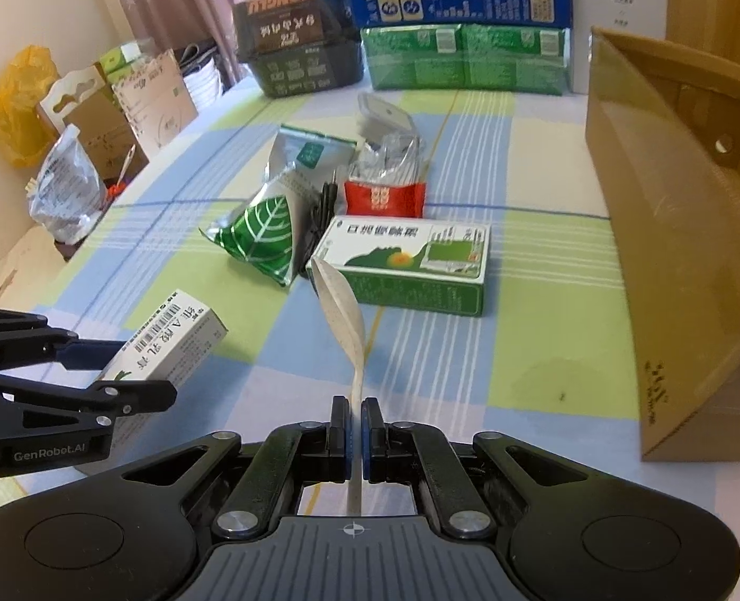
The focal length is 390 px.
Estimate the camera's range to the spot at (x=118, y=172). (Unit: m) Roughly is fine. About 1.03 meters
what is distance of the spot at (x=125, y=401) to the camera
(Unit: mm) About 159 millimeters
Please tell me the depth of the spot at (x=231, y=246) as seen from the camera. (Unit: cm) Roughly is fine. About 29 centimeters
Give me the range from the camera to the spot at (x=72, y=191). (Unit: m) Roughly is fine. About 0.90 meters
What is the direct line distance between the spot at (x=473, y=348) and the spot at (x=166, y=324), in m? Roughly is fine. About 0.18 meters
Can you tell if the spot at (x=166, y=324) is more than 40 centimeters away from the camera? No
